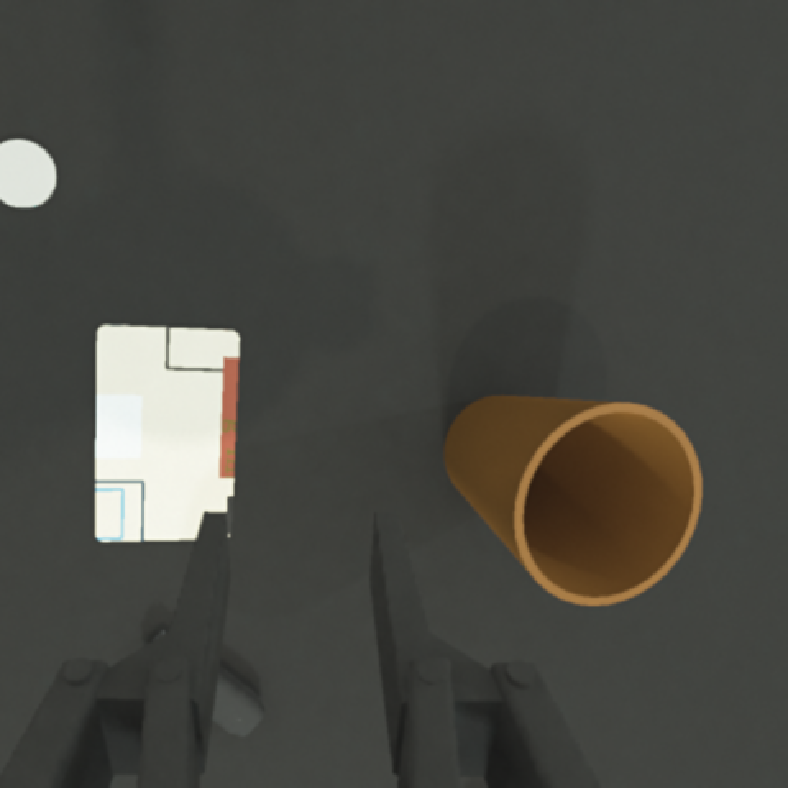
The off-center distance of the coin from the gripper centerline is 100mm left.
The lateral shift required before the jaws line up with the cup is 115mm right.
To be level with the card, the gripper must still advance 104mm.
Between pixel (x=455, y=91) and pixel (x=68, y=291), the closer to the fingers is pixel (x=68, y=291).
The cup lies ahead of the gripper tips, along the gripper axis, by 100mm.
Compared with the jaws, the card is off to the left.
